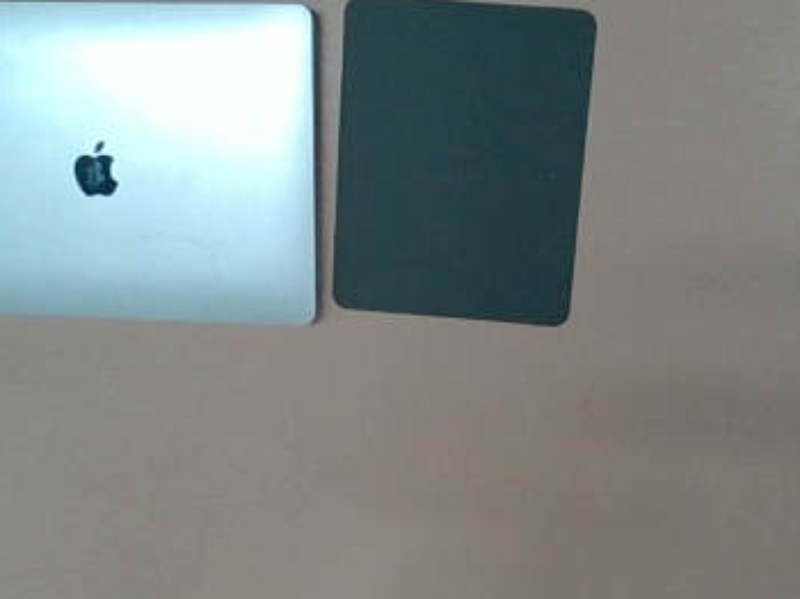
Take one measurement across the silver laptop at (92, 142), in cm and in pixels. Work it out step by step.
Physical span ≈ 21.0 cm
Opposite edges: (90, 314), (94, 3)
Span in the image = √((94 - 90)² + (314 - 3)²) = 311 px
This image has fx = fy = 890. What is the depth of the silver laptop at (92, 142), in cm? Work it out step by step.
Depth = focal length · physical span / span in the image = 890 · 21.0 / 311 = 60.1 cm
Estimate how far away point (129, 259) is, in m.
0.613
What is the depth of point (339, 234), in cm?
60.6
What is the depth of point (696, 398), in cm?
61.4
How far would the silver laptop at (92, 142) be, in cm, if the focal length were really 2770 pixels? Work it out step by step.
Depth = focal length · physical span / span in the image = 2770 · 21.0 / 311 = 187.0 cm
